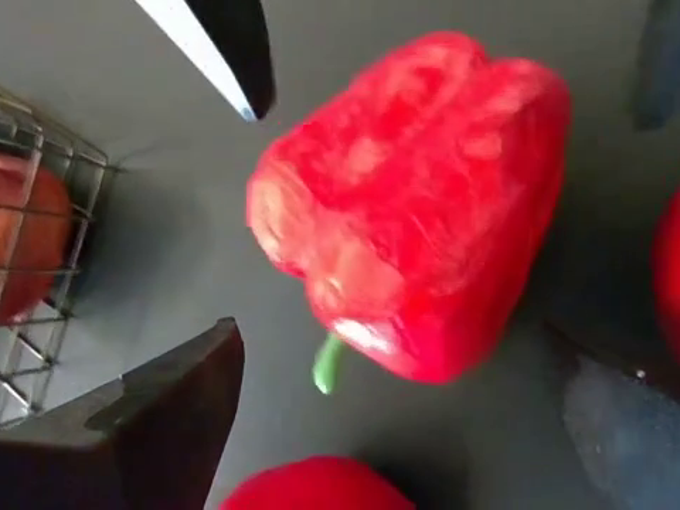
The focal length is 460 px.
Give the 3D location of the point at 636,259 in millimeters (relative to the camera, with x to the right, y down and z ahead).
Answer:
(75, 1, 113)

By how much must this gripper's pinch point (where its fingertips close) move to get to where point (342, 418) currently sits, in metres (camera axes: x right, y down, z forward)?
(-0.012, 0.032, 0.038)

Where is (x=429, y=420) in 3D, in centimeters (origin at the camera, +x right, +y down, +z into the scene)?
(2.6, 4.8, 13.3)

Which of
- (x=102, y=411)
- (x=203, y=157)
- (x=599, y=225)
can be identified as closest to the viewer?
(x=102, y=411)

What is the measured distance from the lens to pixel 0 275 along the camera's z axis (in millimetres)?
190

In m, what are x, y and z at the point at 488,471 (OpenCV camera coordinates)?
(0.041, 0.059, 0.124)

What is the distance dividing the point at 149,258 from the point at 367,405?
0.115 metres

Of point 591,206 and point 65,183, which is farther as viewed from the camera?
point 65,183

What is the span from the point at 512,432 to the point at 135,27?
0.233m

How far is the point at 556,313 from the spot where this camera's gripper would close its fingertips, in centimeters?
4.6

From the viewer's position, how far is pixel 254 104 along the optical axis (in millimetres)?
105

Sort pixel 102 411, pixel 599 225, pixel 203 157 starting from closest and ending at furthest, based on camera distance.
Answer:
1. pixel 102 411
2. pixel 599 225
3. pixel 203 157

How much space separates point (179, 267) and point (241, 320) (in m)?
0.040

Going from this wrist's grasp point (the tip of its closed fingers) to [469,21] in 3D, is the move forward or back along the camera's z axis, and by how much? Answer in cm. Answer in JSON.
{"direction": "forward", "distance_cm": 3.2}

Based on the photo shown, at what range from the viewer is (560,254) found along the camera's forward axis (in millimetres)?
122

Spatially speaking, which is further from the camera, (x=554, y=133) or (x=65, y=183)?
(x=65, y=183)

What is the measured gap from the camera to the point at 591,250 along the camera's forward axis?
11.8 cm

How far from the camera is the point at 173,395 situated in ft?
0.236

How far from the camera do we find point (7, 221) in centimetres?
18.9

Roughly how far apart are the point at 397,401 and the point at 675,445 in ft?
0.265

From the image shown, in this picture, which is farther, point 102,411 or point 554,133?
point 554,133

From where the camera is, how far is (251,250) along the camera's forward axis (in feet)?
0.563

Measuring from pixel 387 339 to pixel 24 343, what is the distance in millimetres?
233

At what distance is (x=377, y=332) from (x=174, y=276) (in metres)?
0.134

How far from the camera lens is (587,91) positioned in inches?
4.82

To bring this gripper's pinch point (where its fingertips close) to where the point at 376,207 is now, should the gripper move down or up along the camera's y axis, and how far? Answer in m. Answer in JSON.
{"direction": "up", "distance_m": 0.028}

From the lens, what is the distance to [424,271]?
73mm
